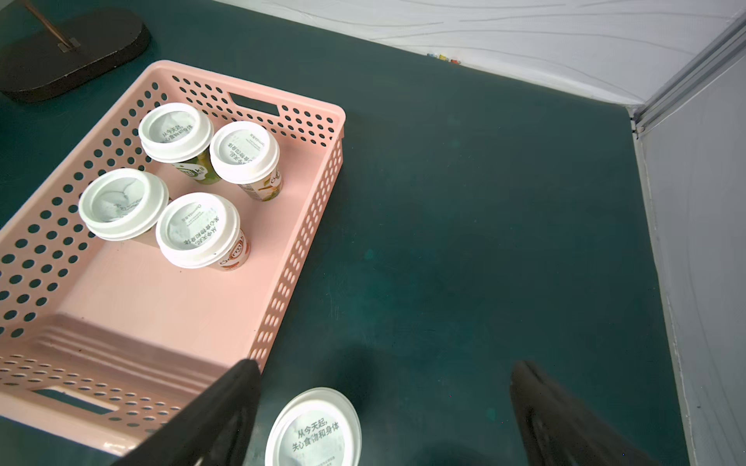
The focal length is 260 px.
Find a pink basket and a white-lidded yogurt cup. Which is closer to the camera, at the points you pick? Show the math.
Pink basket: pixel (125, 331), depth: about 28.6 cm
White-lidded yogurt cup: pixel (200, 237), depth: about 25.9 cm
Depths: 25.9 < 28.6
Answer: white-lidded yogurt cup
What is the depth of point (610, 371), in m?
0.308
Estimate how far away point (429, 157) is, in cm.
41.1
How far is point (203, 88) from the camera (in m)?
0.336
